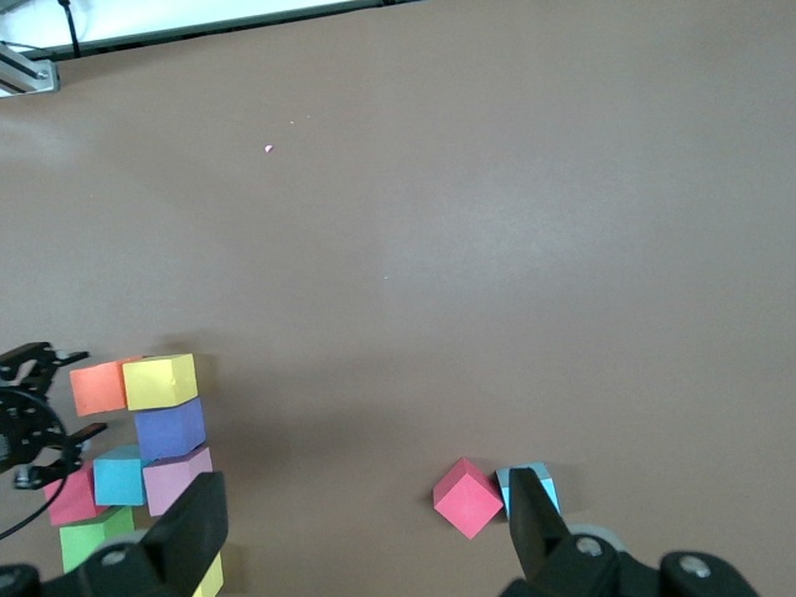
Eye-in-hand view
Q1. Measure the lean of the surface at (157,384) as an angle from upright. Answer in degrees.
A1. 86 degrees

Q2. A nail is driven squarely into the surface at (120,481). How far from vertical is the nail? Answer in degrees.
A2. 2 degrees

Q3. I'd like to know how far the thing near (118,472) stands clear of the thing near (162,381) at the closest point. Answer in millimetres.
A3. 61 millimetres

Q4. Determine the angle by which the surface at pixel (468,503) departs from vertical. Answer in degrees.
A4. 88 degrees

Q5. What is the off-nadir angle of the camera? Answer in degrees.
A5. 4 degrees

